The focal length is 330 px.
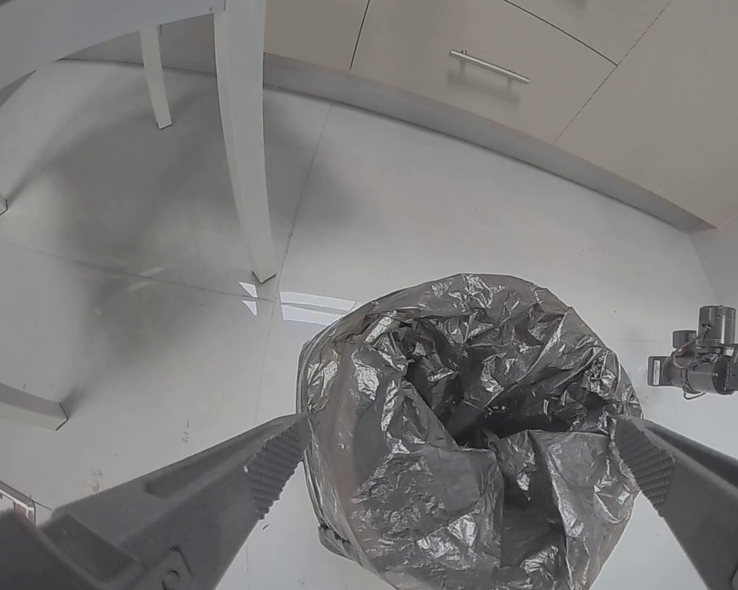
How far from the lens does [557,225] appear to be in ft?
2.118

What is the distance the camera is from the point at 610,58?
1.259ft

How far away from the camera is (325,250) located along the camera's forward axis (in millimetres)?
503

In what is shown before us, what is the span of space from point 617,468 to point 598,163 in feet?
2.333

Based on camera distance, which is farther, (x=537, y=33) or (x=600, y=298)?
(x=600, y=298)

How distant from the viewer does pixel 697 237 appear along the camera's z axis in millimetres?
776

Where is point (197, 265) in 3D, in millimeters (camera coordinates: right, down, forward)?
(-242, -37, 451)

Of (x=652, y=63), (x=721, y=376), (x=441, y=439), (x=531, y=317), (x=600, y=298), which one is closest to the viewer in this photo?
(x=441, y=439)

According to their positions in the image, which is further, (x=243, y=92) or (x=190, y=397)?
(x=190, y=397)

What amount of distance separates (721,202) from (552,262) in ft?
2.343

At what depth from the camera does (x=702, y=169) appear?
1.709ft

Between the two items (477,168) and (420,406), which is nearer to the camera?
(420,406)

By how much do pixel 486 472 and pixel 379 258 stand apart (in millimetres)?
386

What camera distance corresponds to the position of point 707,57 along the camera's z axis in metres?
0.295

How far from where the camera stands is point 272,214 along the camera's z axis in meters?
0.509

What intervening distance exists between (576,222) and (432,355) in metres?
0.665

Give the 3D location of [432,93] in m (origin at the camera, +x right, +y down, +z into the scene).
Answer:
(0.105, -0.382, 0.545)

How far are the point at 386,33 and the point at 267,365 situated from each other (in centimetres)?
54.0

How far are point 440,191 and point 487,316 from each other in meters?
0.447

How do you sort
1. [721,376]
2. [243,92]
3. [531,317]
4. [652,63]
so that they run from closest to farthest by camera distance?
[243,92] < [531,317] < [721,376] < [652,63]

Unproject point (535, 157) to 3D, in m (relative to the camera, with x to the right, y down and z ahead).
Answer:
(0.403, -0.342, 0.695)

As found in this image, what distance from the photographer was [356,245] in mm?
518

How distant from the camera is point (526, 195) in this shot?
2.187ft
